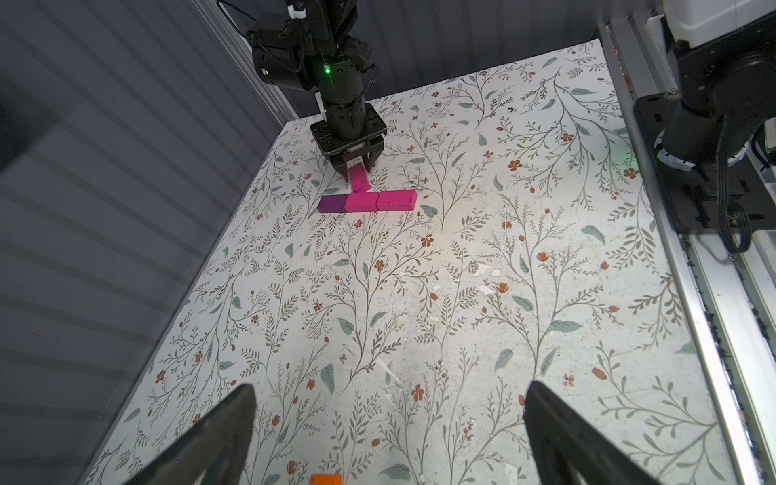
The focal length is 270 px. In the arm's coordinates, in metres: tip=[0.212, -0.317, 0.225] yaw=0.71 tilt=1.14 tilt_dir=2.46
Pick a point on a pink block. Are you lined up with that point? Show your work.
Pink block: at (394, 199)
Spot straight below the gripper: (474, 432)
Offset right in the image: about -0.064 m
Offset up in the image: about 0.284 m
Image right, in the arm's axes = (cos(yaw), sin(yaw)) = (cos(0.71), sin(0.71)) = (0.758, 0.652)
Image up, in the arm's axes = (-sin(yaw), cos(yaw)) = (-0.652, 0.758)
Move = offset right * image right + offset up * image up = -0.064 * (0.758, 0.652) + 0.284 * (-0.652, 0.758) = (-0.234, 0.174) m
Goal = tip + move = (0.212, -0.317) + (-0.234, 0.174) = (-0.022, -0.143) m
Distance to move = sqrt((-0.234)^2 + 0.174^2) = 0.292 m
Lined up (within 0.02 m)? 0.292 >= 0.02, so no
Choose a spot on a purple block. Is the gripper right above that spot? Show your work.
Purple block: at (332, 203)
Spot straight below the gripper: (474, 432)
Offset right in the image: about -0.176 m
Offset up in the image: about 0.316 m
Image right, in the arm's axes = (cos(yaw), sin(yaw)) = (cos(0.71), sin(0.71)) = (0.758, 0.652)
Image up, in the arm's axes = (-sin(yaw), cos(yaw)) = (-0.652, 0.758)
Move = offset right * image right + offset up * image up = -0.176 * (0.758, 0.652) + 0.316 * (-0.652, 0.758) = (-0.339, 0.125) m
Goal = tip + move = (0.212, -0.317) + (-0.339, 0.125) = (-0.127, -0.192) m
Distance to move = sqrt((-0.339)^2 + 0.125^2) = 0.361 m
Lined up (within 0.02 m)? 0.361 >= 0.02, so no
